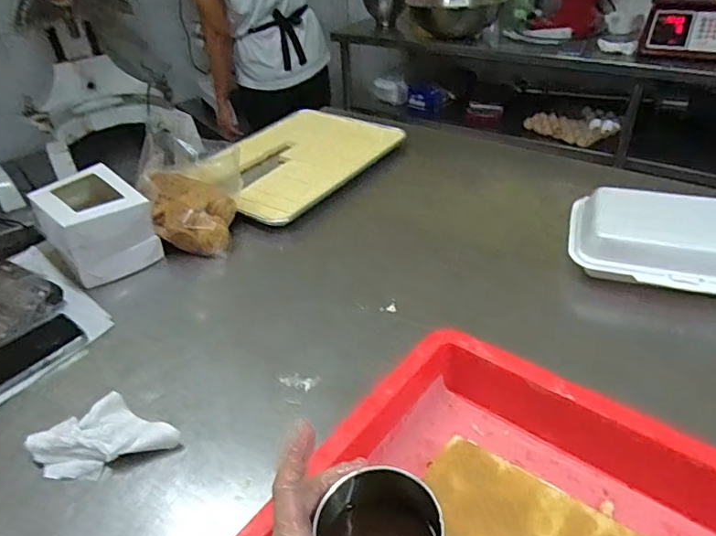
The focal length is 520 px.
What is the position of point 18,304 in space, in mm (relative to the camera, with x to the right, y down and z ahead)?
(-489, 52, 745)

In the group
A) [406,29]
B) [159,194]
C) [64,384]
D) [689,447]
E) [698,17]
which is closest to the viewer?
[689,447]

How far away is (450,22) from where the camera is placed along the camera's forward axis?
80.31 inches

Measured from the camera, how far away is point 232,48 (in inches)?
73.64

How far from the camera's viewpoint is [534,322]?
2.271 ft

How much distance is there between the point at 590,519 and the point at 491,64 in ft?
7.361

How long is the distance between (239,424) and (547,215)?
64.3 cm

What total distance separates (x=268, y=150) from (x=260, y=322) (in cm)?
57.2

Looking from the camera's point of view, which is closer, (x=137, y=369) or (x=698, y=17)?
(x=137, y=369)

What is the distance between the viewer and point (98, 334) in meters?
0.739

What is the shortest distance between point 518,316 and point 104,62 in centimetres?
215.9

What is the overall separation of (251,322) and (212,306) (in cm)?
7.7

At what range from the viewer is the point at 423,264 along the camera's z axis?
0.811 m

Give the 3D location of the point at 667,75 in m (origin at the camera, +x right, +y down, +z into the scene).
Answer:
(1.033, -0.642, 1.723)

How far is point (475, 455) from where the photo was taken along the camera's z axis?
1.617ft

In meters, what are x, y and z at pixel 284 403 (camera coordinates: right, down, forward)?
(-0.087, 0.162, 0.617)

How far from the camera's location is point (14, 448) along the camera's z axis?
0.589 meters

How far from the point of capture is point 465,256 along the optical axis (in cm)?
81.3

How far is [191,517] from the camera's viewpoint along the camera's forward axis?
20.07 inches

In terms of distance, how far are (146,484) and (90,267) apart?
0.403 m

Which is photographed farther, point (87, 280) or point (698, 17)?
point (698, 17)

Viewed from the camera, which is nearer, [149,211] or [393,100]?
[149,211]

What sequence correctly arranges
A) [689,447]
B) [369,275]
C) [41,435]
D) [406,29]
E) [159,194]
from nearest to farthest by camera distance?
[689,447]
[41,435]
[369,275]
[159,194]
[406,29]
